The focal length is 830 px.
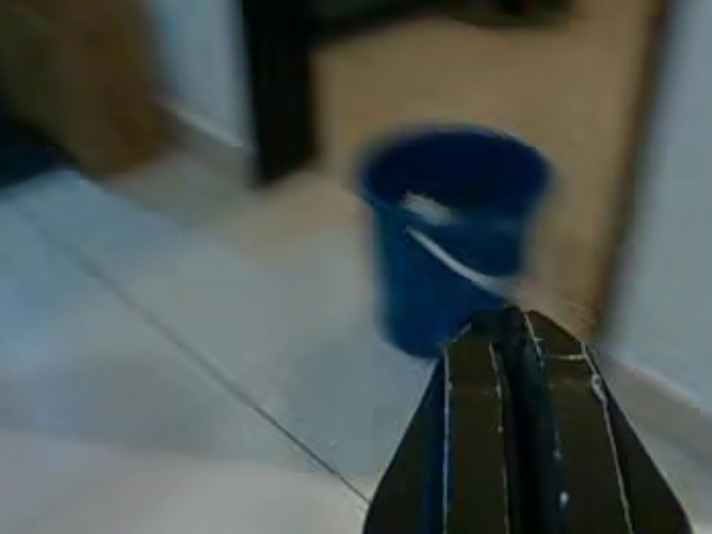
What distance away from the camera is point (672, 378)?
3.387ft

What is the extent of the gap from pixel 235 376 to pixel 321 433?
0.160 meters

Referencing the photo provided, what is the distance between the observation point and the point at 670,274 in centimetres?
96.5

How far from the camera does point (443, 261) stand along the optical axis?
3.513 ft

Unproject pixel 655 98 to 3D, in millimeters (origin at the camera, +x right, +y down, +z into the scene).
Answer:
(333, -187, 884)

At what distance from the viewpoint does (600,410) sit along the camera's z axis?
7.9 cm

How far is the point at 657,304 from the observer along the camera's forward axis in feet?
3.270

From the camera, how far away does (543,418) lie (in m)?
0.078

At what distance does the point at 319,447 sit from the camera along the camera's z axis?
1.058 m

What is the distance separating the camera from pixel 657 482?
0.244 feet

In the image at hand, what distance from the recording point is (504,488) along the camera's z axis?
0.073 m

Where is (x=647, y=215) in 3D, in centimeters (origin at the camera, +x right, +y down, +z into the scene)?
(34.6, -6.1, 94.9)

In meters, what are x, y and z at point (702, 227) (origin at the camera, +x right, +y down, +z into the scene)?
(0.397, -0.045, 0.907)
